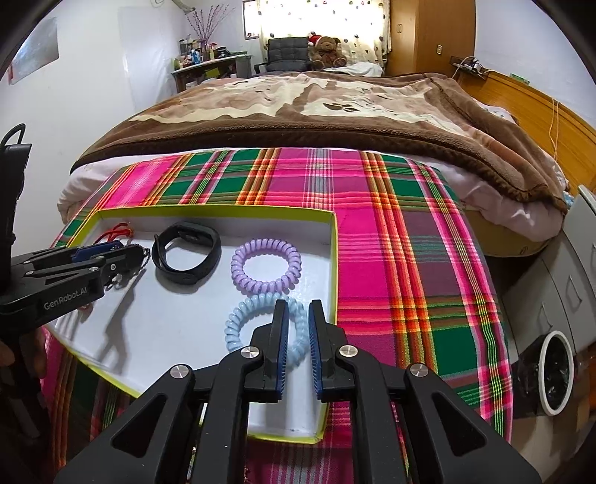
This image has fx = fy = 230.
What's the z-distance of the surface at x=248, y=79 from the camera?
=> It's about 125.6cm away.
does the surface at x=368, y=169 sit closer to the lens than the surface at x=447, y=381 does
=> No.
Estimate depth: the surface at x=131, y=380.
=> It's 11.2cm away.
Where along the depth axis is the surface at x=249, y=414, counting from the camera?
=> 10.7cm.
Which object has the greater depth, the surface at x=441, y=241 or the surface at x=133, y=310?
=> The surface at x=441, y=241 is more distant.
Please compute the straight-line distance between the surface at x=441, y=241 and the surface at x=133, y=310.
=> ~27.8cm
